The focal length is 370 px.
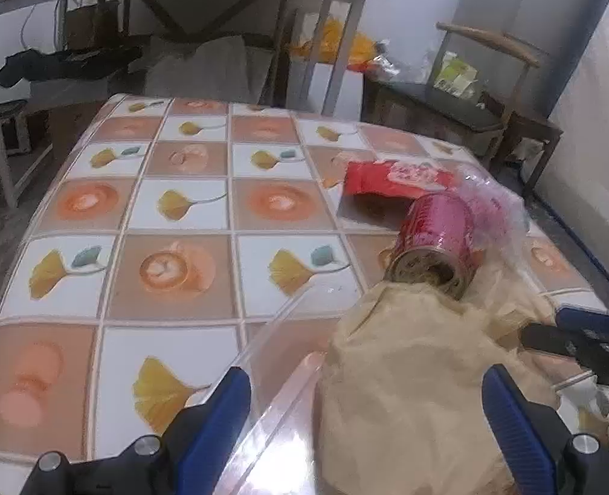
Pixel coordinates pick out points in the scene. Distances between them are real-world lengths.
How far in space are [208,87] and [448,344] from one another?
136.6 centimetres

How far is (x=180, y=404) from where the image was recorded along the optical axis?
0.624 feet

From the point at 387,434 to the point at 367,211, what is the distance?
26.0 centimetres

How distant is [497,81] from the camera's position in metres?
1.61

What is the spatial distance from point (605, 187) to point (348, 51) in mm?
1282

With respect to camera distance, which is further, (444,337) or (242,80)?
(242,80)

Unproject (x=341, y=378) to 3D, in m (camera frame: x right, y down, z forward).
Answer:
(0.017, 0.064, 0.174)

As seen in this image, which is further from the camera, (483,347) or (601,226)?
(601,226)

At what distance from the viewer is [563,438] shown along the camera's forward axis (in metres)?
0.07

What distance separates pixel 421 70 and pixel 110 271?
87.14 inches

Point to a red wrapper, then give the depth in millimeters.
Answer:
(397, 179), 385 millimeters

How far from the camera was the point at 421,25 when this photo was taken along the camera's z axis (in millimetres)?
1912

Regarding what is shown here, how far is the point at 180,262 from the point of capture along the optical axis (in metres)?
0.28

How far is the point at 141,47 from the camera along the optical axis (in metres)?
1.21

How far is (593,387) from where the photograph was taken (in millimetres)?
228

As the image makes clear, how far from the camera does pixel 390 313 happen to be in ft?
0.63

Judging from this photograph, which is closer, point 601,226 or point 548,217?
point 601,226

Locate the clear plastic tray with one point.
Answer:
[307, 484]

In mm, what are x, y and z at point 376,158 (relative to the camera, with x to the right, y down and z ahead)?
(96, -123, 494)
